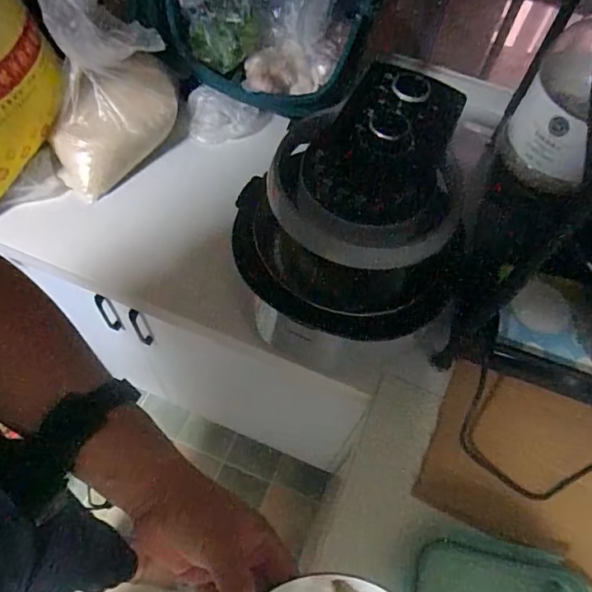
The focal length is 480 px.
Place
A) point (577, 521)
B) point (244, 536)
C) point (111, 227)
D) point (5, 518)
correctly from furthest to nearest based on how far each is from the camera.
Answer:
1. point (111, 227)
2. point (577, 521)
3. point (5, 518)
4. point (244, 536)

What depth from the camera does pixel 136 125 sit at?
786 mm

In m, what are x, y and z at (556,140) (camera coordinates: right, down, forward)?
(0.359, -0.214, 0.670)

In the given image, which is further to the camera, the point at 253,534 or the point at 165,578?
the point at 165,578

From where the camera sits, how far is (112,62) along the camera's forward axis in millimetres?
699

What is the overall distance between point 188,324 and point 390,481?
1.160ft

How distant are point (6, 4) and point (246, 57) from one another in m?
0.346

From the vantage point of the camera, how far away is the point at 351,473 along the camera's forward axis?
625 millimetres

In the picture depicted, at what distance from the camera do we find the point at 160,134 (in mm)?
812

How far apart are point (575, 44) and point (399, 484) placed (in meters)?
0.652

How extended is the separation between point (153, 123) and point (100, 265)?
0.847ft

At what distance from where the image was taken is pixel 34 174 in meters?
0.771

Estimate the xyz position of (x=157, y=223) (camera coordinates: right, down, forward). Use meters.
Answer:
(-0.232, -0.120, 0.806)

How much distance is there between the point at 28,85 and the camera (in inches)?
27.63

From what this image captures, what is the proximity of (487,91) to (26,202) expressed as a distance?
825mm

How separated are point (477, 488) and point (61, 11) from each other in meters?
0.797

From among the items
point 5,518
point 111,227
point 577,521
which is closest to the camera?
point 5,518

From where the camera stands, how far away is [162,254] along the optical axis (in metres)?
0.761

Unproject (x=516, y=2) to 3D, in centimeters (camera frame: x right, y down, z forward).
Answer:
(35.5, -47.2, 78.9)

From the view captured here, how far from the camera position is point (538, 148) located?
0.697 meters

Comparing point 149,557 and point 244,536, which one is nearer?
point 244,536

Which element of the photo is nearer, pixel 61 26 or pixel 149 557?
pixel 61 26

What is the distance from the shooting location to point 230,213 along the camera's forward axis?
0.814 meters
